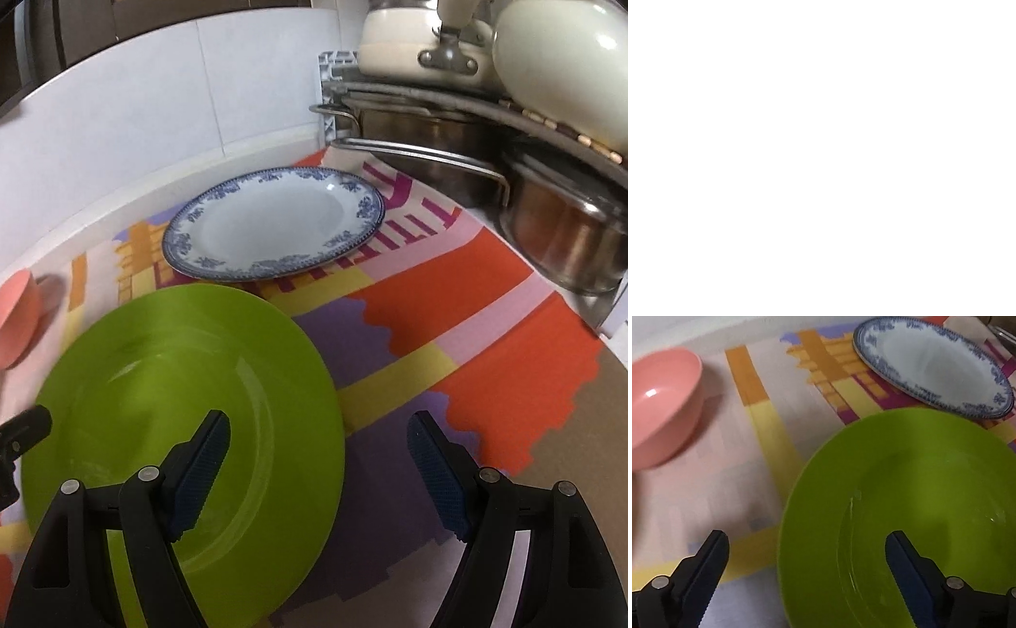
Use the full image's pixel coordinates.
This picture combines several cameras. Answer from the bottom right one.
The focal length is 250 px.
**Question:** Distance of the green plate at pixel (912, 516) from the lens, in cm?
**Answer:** Approximately 15.2 centimetres.

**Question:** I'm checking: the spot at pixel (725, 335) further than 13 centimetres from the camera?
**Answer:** Yes.

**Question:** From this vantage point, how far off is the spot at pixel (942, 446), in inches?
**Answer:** Approximately 6.8 inches.

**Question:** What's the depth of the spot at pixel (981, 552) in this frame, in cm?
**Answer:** Approximately 13.9 centimetres.

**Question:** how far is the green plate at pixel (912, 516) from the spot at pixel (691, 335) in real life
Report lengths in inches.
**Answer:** Approximately 10.7 inches.

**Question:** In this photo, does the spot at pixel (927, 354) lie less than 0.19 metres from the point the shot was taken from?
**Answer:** No.

